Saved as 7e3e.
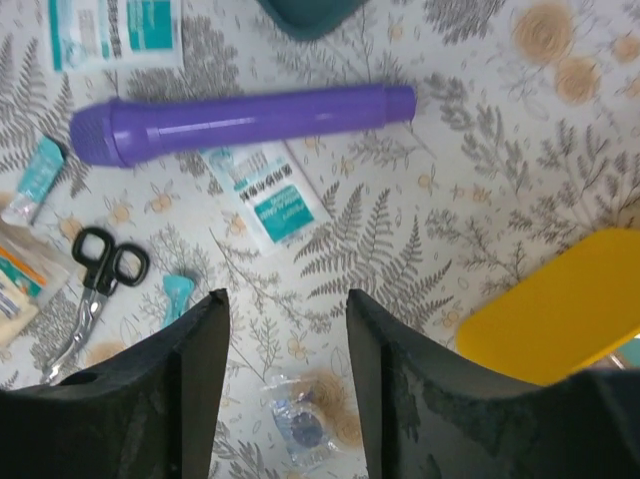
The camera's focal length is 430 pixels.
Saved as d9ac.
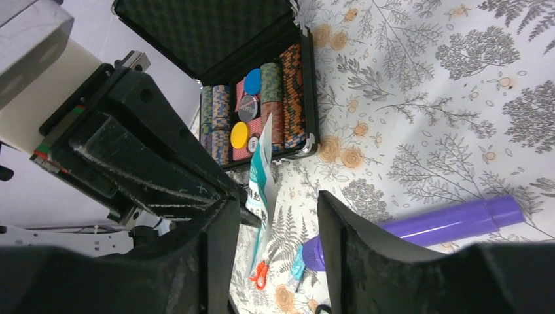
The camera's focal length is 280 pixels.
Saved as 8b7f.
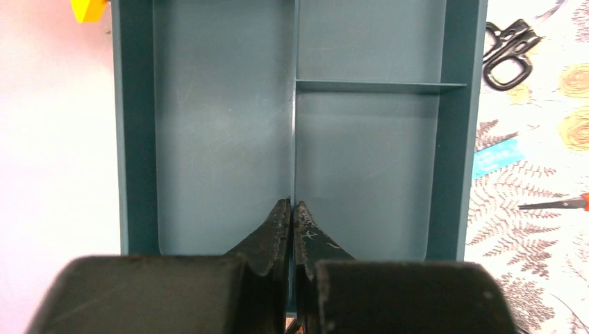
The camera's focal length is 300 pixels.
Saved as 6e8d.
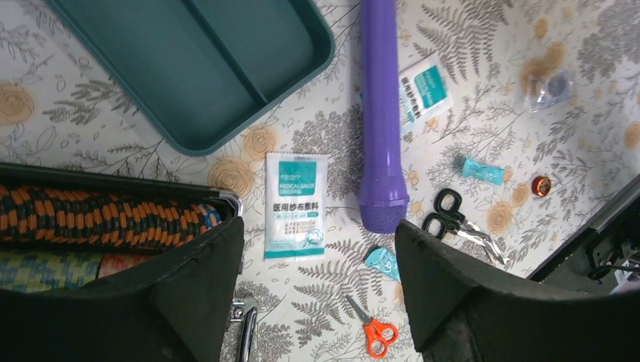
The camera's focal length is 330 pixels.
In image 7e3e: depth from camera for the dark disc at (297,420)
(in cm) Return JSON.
{"value_cm": 35.1}

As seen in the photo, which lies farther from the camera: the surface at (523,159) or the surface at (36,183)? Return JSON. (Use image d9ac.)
{"value": "surface at (36,183)"}

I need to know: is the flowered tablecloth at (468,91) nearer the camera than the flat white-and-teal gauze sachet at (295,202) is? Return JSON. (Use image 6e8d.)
{"value": false}

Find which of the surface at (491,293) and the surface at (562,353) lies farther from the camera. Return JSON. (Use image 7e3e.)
{"value": "surface at (491,293)"}

